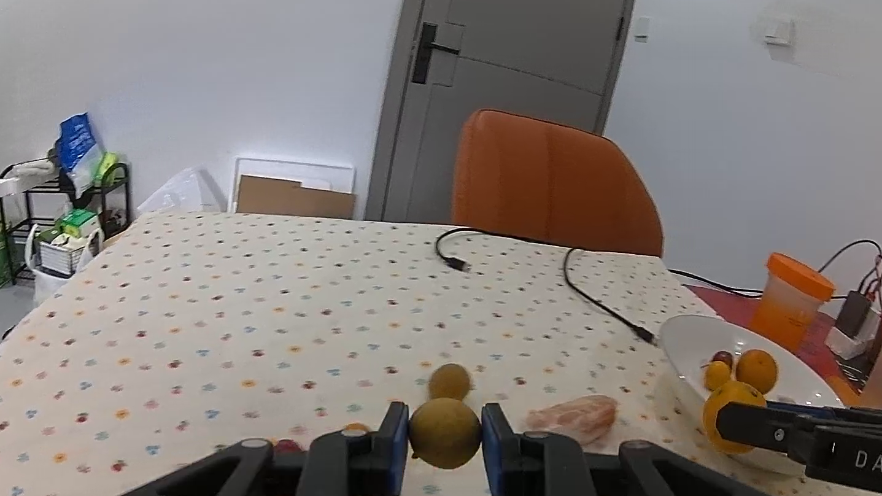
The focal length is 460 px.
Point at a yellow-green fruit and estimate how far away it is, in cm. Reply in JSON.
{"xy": [450, 382], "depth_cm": 27.1}
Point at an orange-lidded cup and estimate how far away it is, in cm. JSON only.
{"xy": [798, 290], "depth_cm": 42.7}
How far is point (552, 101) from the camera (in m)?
1.64
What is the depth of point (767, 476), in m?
0.26
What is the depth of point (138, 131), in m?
1.39
